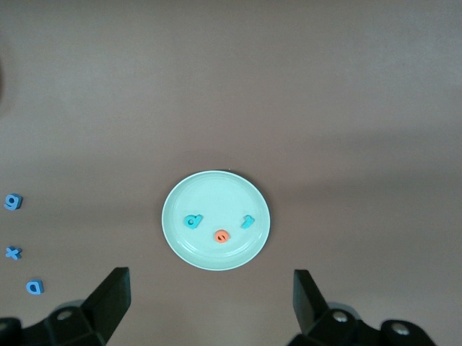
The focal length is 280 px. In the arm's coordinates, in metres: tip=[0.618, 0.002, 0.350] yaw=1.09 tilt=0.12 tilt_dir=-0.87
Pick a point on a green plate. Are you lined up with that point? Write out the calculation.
Green plate: at (210, 192)
Going straight down, the gripper lands at: (233, 163)
Error right in the picture ≈ -0.043 m
Error up in the picture ≈ -0.054 m
Picture right, in the arm's axes = (cos(yaw), sin(yaw)) = (cos(1.09), sin(1.09)) = (0.462, 0.887)
Picture up, in the arm's axes = (-sin(yaw), cos(yaw)) = (-0.887, 0.462)
Move = error right × picture right + error up × picture up = -0.043 × (0.462, 0.887) + (-0.054) × (-0.887, 0.462) = (0.028, -0.063) m
Target = tip + move = (0.618, 0.002) + (0.028, -0.063) = (0.646, -0.061) m
Distance to move = √(0.028² + (-0.063)²) = 0.069 m
Lined up (within 0.02 m)? 0.069 ≥ 0.02, so no
